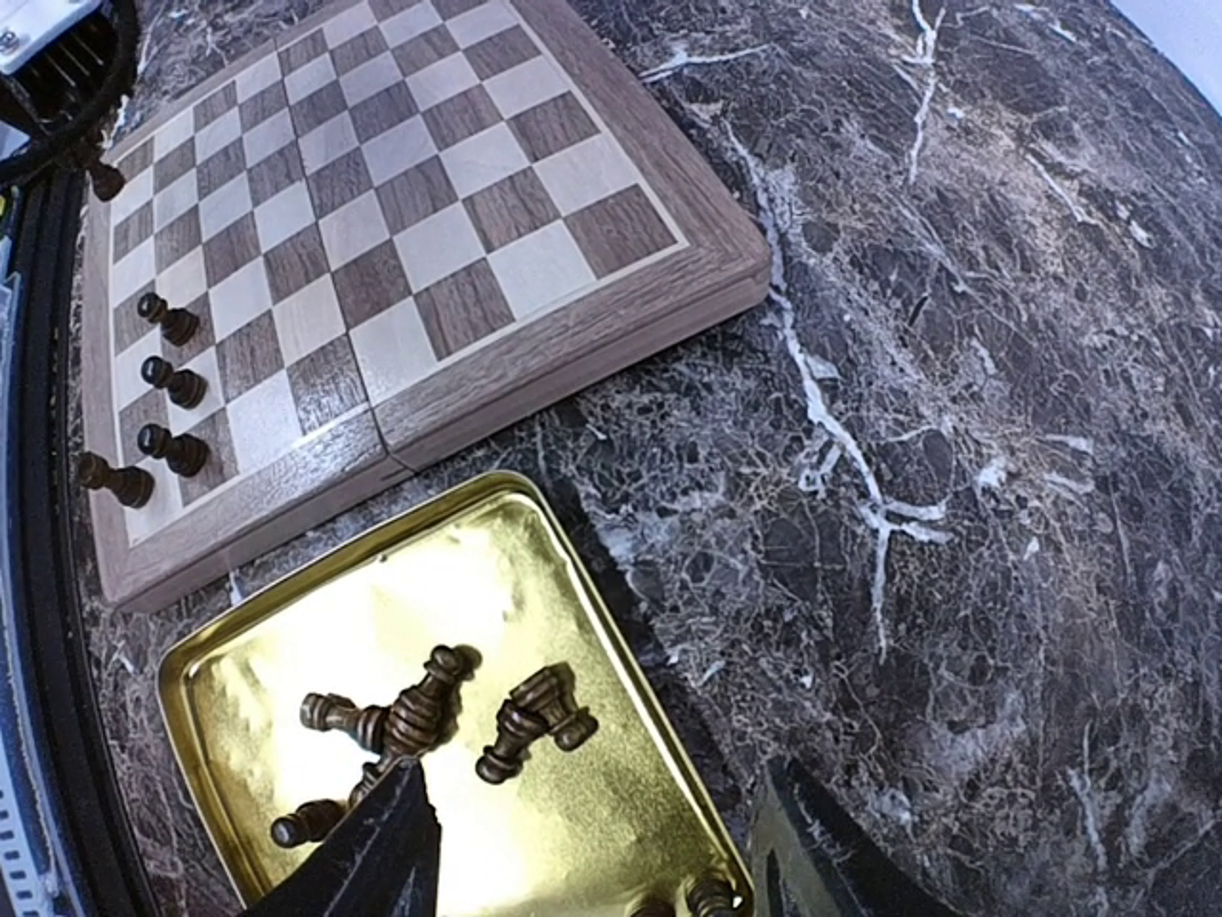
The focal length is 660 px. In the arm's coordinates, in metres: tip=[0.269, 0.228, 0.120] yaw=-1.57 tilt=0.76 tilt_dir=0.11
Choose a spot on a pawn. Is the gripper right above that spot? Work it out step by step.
Pawn: pixel (188, 386)
Spot straight below the gripper: (632, 726)
Gap right in the image ≈ -0.167 m
Gap up in the image ≈ 0.115 m
Image right, in the arm's axes = (cos(yaw), sin(yaw)) = (cos(-1.57), sin(-1.57)) = (0.001, -1.000)
Image up, in the arm's axes = (-sin(yaw), cos(yaw)) = (1.000, 0.001)
Move = gap right × image right + gap up × image up = -0.167 × (0.001, -1.000) + 0.115 × (1.000, 0.001) = (0.115, 0.167) m
Goal = tip + move = (0.269, 0.228) + (0.115, 0.167) = (0.384, 0.395) m
Distance to move = √(0.115² + 0.167²) = 0.203 m
Lined up (within 0.02 m)? 0.203 ≥ 0.02, so no
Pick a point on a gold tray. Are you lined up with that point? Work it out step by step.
Gold tray: pixel (600, 826)
Spot straight below the gripper: (632, 726)
Gap right in the image ≈ -0.010 m
Gap up in the image ≈ -0.034 m
Image right, in the arm's axes = (cos(yaw), sin(yaw)) = (cos(-1.57), sin(-1.57)) = (0.001, -1.000)
Image up, in the arm's axes = (-sin(yaw), cos(yaw)) = (1.000, 0.001)
Move = gap right × image right + gap up × image up = -0.010 × (0.001, -1.000) + (-0.034) × (1.000, 0.001) = (-0.034, 0.010) m
Goal = tip + move = (0.269, 0.228) + (-0.034, 0.010) = (0.235, 0.238) m
Distance to move = √((-0.034)² + 0.010²) = 0.035 m
Lined up (within 0.02 m)? 0.035 ≥ 0.02, so no
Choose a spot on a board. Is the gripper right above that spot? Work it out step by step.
Board: pixel (426, 218)
Spot straight below the gripper: (632, 726)
Gap right in the image ≈ -0.072 m
Gap up in the image ≈ 0.178 m
Image right, in the arm's axes = (cos(yaw), sin(yaw)) = (cos(-1.57), sin(-1.57)) = (0.001, -1.000)
Image up, in the arm's axes = (-sin(yaw), cos(yaw)) = (1.000, 0.001)
Move = gap right × image right + gap up × image up = -0.072 × (0.001, -1.000) + 0.178 × (1.000, 0.001) = (0.178, 0.072) m
Goal = tip + move = (0.269, 0.228) + (0.178, 0.072) = (0.447, 0.300) m
Distance to move = √(0.178² + 0.072²) = 0.192 m
Lined up (within 0.02 m)? 0.192 ≥ 0.02, so no
